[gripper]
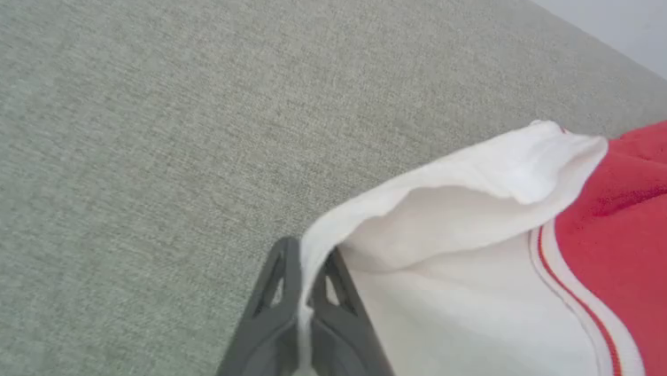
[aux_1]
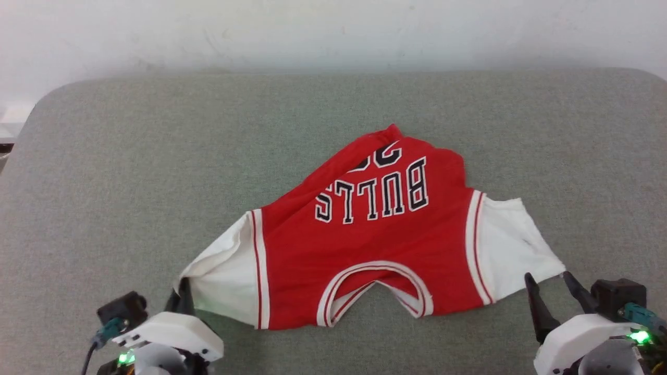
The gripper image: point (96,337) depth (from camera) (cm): 11
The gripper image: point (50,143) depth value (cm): 14
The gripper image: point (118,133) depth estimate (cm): 15
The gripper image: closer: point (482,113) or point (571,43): point (482,113)
